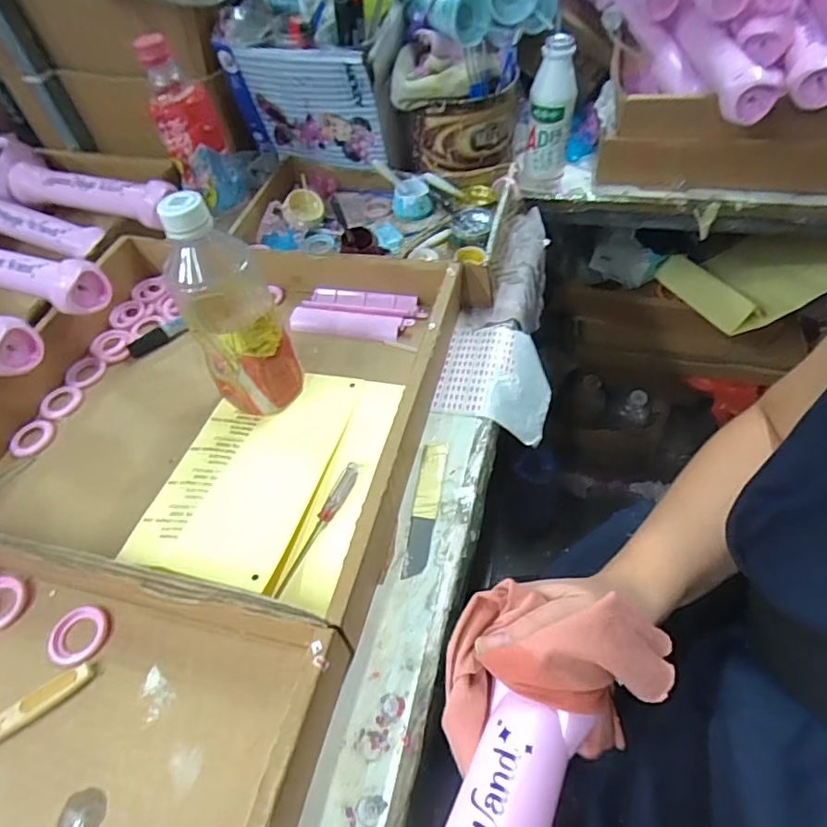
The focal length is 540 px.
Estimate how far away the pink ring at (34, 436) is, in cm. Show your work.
Edges: (12, 456), (51, 421)
Actual size parallel to the image plane ≈ 4.7 cm
Apparent size = sqrt((51 - 12)^2 + (456 - 421)^2) = 52 px
Distance = focal length * actual size / apparent size = 540 * 4.7 / 52 = 48.8 cm
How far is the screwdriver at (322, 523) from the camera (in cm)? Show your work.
Edges: (357, 464), (276, 599)
Actual size parallel to the image plane ≈ 11.8 cm
Apparent size = sqrt((357 - 276)^2 + (599 - 464)^2) = 157 px
Distance = focal length * actual size / apparent size = 540 * 11.8 / 157 = 40.6 cm
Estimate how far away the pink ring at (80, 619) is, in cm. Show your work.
Edges: (49, 636), (108, 636)
Actual size parallel to the image plane ≈ 4.1 cm
Apparent size = 108 - 49 = 59 px
Distance = focal length * actual size / apparent size = 540 * 4.1 / 59 = 37.5 cm
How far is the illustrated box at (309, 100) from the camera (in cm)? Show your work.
Edges: (232, 48), (387, 160)
Actual size parallel to the image plane ≈ 21.5 cm
Apparent size = sqrt((387 - 232)^2 + (160 - 48)^2) = 191 px
Distance = focal length * actual size / apparent size = 540 * 21.5 / 191 = 60.8 cm
